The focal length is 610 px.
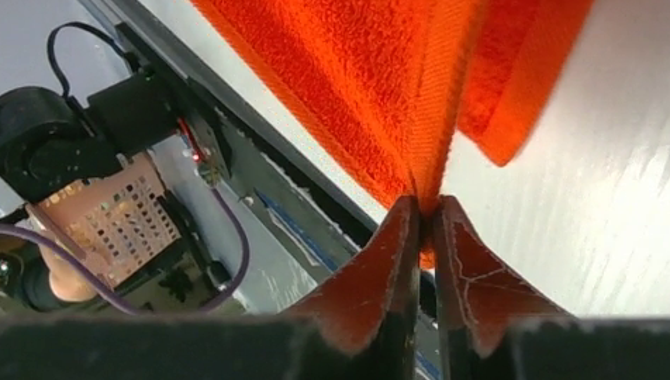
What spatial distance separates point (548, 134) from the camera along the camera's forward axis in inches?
6.85

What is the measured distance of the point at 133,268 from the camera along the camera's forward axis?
3.690 feet

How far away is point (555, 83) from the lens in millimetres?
159

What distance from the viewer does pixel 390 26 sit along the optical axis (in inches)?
6.88

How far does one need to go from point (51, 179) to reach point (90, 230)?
0.54 metres

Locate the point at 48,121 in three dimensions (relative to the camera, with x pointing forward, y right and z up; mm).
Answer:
(501, -215, 54)

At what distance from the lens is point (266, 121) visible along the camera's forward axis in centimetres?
41.6

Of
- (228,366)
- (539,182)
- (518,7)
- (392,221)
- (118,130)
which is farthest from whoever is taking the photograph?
(118,130)

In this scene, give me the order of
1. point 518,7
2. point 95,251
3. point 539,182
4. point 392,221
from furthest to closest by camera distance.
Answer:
point 95,251, point 539,182, point 518,7, point 392,221

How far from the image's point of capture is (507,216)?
0.717 ft

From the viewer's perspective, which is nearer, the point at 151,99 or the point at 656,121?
the point at 656,121

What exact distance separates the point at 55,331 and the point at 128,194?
1039 millimetres

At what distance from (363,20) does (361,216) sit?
0.18 metres

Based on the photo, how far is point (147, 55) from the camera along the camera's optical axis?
22.30 inches

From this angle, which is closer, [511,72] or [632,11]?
[632,11]

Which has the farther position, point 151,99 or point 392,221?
point 151,99

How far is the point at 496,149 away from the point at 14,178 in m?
0.43

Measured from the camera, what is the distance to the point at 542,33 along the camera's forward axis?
0.486 ft

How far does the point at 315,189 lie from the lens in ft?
1.34

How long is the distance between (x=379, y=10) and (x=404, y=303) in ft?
0.37

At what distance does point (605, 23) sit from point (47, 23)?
803 millimetres

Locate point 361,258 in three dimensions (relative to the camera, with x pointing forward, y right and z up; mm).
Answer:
(103, 5, -11)

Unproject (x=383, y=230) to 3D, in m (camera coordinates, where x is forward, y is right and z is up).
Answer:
(0.119, 0.010, -0.008)
